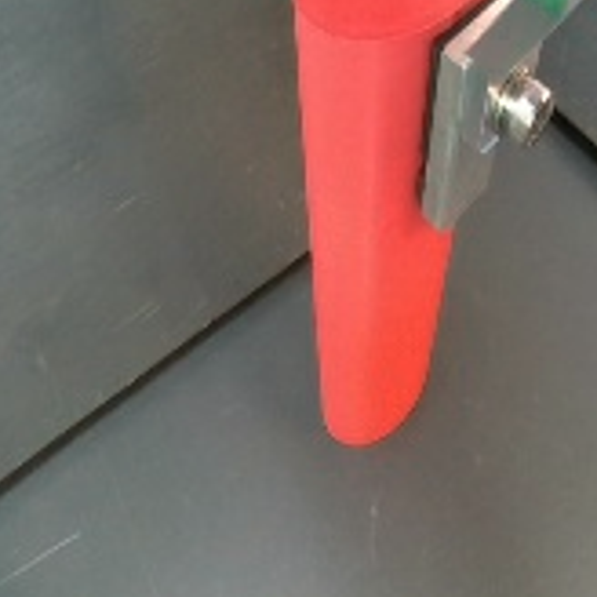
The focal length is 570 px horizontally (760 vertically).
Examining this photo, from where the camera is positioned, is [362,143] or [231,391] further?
[231,391]

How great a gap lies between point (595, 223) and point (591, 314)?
41 millimetres

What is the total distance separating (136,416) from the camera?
0.246 metres

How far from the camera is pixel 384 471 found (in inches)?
8.81

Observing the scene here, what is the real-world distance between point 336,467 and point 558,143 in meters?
0.176

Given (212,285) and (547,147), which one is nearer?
(212,285)

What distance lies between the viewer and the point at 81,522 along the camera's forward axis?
9.04 inches

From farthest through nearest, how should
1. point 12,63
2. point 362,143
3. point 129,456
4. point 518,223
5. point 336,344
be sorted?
point 518,223
point 129,456
point 12,63
point 336,344
point 362,143

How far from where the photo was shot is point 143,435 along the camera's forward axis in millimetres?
243

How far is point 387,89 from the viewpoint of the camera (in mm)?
121

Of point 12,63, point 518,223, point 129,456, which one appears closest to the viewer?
point 12,63

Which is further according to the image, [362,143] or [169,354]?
[169,354]

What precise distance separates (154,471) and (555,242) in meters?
0.194

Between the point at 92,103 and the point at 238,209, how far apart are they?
0.066 m

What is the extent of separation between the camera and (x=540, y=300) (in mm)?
248

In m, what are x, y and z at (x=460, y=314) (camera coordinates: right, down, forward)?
(0.072, 0.006, 0.250)

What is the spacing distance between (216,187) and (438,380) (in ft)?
0.369

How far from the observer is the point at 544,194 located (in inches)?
10.78

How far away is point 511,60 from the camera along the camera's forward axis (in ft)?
0.361

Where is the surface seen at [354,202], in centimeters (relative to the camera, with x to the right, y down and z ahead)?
(1.5, -1.9, 14.7)

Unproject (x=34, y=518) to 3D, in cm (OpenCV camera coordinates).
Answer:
(-10.1, 6.3, 23.3)

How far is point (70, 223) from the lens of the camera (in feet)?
0.753

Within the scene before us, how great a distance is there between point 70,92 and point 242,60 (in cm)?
6.9
